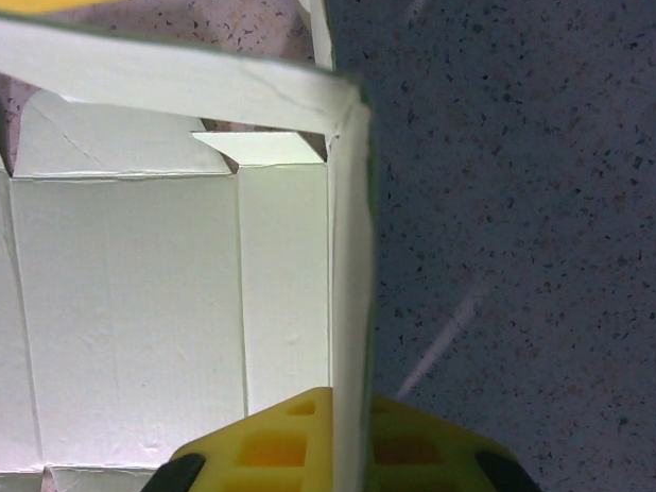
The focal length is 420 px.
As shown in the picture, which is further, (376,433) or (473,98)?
(473,98)

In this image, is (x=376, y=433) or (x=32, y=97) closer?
(x=376, y=433)

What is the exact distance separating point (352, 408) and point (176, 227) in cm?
13.7

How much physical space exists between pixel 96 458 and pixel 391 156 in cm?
19.6

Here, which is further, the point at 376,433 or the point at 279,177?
the point at 279,177

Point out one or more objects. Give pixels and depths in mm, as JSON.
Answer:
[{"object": "thin card", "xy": [128, 315], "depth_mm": 185}]

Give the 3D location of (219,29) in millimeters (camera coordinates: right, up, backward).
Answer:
(-44, 88, -169)

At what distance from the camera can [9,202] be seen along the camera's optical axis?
18.1 centimetres

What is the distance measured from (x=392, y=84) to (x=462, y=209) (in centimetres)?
5.8

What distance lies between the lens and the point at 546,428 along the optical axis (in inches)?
7.16

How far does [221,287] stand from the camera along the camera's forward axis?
180 millimetres

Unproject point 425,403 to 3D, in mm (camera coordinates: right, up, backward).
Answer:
(44, -71, -184)

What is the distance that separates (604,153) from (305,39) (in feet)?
0.422

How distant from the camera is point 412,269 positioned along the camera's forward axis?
17.7 centimetres

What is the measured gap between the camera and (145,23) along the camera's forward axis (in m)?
0.170

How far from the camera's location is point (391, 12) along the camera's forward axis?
0.538 ft

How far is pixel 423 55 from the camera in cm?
16.5

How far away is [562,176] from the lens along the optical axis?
16.8cm
